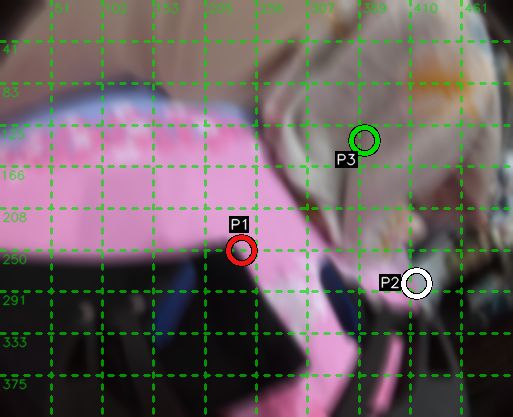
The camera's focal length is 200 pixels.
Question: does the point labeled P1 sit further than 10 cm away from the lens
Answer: yes

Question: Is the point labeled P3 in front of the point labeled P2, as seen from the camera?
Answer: yes

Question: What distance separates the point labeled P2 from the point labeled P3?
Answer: 36.9 cm

